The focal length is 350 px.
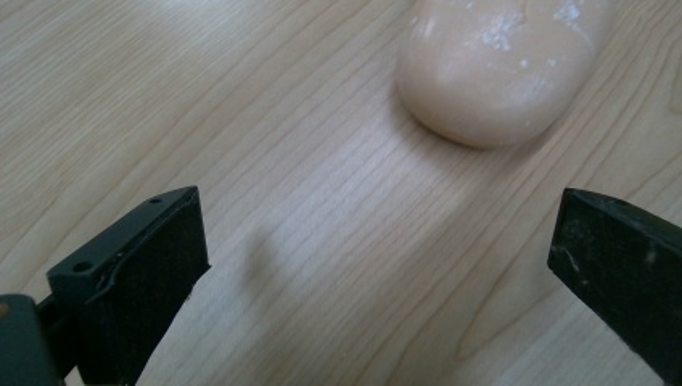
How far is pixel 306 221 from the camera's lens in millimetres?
119

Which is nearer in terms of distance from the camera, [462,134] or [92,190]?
[462,134]

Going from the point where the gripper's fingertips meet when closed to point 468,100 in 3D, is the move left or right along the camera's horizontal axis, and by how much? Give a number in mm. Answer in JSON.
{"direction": "right", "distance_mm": 27}

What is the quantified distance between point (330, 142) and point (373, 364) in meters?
0.074

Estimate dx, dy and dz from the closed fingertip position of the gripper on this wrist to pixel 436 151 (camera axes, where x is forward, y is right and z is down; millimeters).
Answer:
(8, 23, -16)

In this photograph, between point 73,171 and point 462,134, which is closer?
point 462,134

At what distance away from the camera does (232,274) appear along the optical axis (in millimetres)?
117

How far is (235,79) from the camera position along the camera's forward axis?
13.5cm

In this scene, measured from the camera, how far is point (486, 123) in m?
0.101

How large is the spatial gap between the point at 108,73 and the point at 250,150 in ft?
0.238

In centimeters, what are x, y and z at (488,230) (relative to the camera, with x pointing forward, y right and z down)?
(11.2, 4.7, 1.2)

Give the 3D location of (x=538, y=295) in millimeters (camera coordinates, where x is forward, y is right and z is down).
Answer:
(106, 60, 31)

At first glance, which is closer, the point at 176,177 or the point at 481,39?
the point at 481,39

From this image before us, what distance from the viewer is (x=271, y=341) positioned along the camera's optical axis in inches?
4.34

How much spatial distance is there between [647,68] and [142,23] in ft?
0.638

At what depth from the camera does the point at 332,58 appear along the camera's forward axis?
0.133 m

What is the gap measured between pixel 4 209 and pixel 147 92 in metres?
0.069

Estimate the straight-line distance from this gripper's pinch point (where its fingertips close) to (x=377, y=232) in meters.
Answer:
0.012

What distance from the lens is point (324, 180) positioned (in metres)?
0.121

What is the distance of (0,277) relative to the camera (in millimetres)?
125

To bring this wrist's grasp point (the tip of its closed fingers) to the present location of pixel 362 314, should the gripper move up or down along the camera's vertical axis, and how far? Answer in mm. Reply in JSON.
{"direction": "down", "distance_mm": 36}

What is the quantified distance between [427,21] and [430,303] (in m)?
0.086

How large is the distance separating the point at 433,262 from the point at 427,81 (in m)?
0.056

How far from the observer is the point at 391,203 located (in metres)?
0.117

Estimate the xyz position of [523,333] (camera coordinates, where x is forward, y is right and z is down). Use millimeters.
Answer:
(103, 54, 42)
